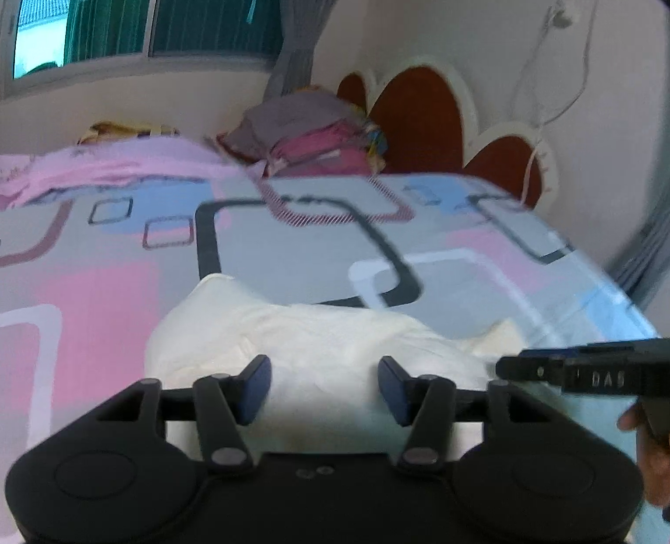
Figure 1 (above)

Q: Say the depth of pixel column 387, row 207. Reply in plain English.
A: About 20.9 inches from the camera.
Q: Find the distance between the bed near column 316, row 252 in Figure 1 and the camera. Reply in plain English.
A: Looks like 15.2 inches.
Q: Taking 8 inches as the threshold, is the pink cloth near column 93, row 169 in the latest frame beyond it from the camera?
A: yep
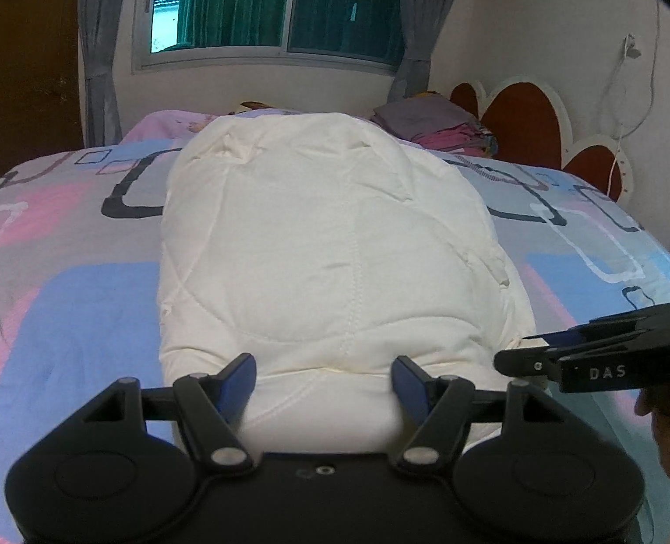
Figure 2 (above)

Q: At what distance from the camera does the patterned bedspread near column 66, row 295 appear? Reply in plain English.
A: Around 7.8 inches.
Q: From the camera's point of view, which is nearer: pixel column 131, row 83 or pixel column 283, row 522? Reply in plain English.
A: Pixel column 283, row 522 is closest.
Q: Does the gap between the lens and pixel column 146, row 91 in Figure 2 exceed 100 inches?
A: nope
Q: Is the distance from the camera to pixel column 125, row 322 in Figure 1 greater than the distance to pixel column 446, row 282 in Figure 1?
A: nope
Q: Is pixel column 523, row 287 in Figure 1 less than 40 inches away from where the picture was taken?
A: yep
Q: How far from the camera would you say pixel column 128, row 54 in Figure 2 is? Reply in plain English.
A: Looks like 47.2 inches.
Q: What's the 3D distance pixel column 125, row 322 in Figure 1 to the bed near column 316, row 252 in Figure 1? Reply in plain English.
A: Just about 9.0 inches.
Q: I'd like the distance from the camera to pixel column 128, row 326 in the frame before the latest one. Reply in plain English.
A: That's 9.0 inches.
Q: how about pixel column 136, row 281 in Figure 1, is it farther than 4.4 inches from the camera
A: yep
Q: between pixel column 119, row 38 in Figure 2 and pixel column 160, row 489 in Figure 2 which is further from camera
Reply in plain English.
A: Pixel column 119, row 38 in Figure 2, it's more distant.
